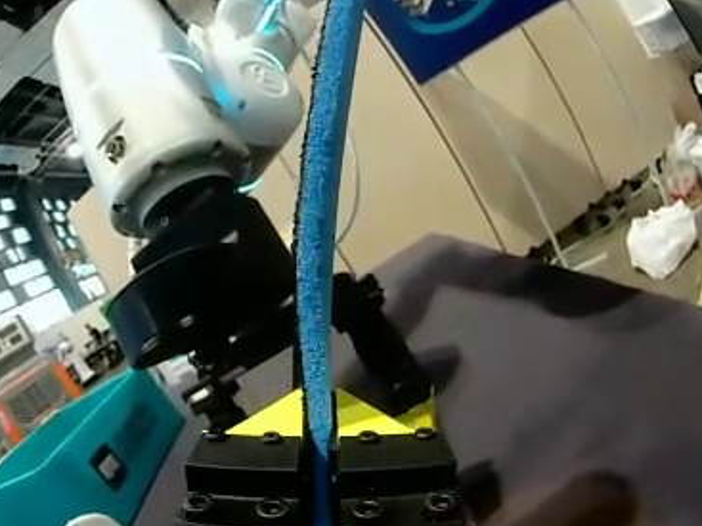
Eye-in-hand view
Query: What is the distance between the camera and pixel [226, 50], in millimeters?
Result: 298
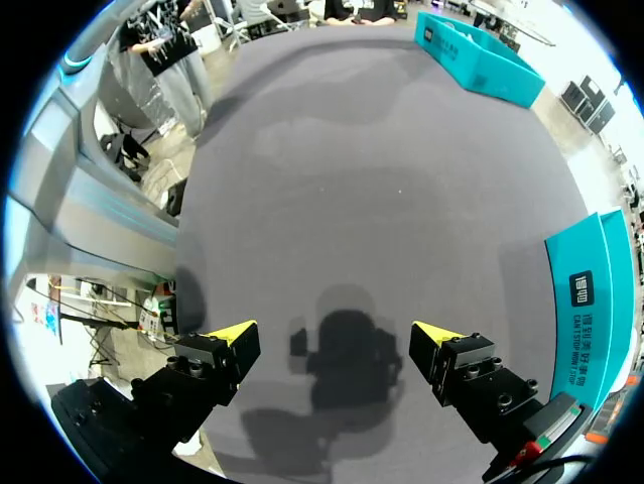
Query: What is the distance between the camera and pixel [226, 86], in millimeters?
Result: 438
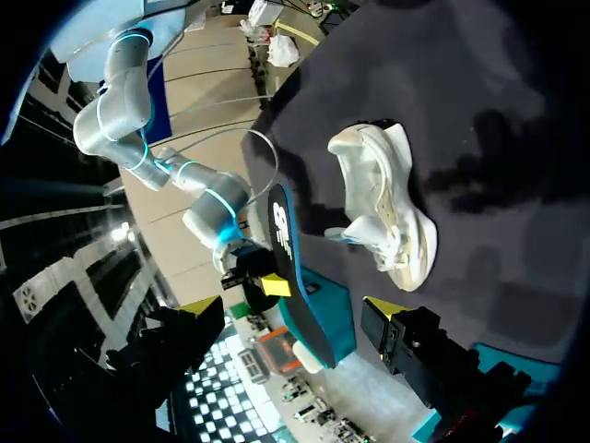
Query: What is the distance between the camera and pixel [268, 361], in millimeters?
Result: 2569
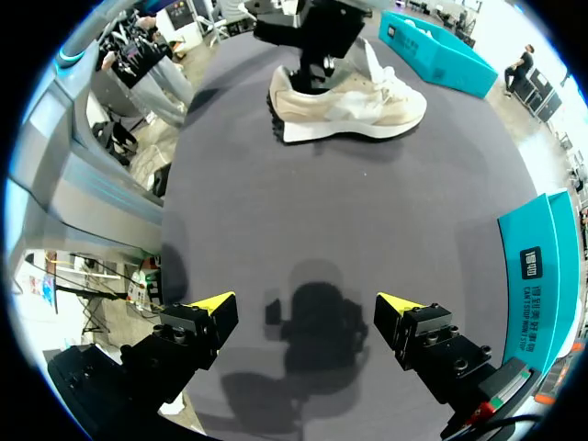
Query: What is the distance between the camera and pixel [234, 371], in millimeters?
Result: 216
